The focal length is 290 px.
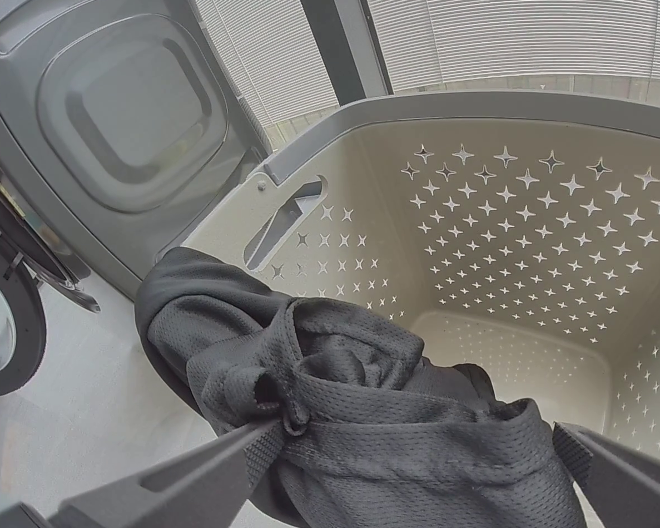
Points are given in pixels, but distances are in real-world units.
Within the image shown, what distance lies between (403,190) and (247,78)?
697 mm

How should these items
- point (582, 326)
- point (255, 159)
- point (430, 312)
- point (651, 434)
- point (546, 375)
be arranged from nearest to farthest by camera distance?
1. point (651, 434)
2. point (582, 326)
3. point (546, 375)
4. point (430, 312)
5. point (255, 159)

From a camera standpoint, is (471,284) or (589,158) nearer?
(589,158)

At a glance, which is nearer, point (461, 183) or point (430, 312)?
point (461, 183)

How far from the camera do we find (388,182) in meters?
0.30

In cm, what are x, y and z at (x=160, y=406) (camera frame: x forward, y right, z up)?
(62.2, -41.9, -32.2)

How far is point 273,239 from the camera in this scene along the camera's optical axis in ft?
0.90

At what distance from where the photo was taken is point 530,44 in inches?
16.66

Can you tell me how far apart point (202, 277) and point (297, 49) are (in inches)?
27.44

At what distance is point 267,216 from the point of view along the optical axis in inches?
9.85

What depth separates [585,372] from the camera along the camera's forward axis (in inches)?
10.65

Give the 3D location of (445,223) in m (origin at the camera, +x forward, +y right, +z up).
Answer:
(0.309, 0.128, 0.047)

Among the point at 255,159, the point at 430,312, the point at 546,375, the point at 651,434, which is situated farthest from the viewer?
the point at 255,159

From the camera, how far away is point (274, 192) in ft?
0.83

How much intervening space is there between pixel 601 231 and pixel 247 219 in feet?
1.00

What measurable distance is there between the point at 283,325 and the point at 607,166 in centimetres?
24.8

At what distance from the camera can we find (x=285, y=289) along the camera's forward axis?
275mm

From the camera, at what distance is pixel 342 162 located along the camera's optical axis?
0.938ft

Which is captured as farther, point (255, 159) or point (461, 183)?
point (255, 159)

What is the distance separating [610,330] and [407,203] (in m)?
0.29

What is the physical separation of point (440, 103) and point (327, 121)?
0.11 metres

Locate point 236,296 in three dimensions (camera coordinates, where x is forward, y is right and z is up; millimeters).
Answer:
(162, -52, -17)

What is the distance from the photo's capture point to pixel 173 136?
1.336 ft
